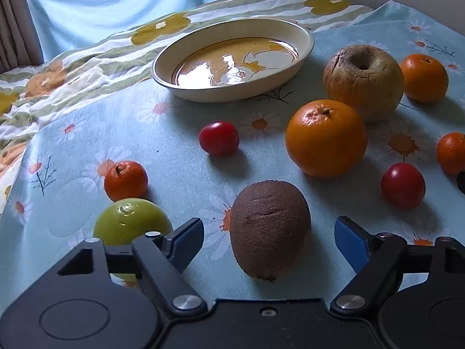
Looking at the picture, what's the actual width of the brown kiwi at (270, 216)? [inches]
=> My estimate is 1.8in.
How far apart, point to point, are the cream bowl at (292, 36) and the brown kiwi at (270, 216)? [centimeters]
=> 27.7cm or so.
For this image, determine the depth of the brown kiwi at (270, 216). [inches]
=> Roughly 5.9in.
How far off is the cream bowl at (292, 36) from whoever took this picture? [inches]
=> I'd say 13.6in.
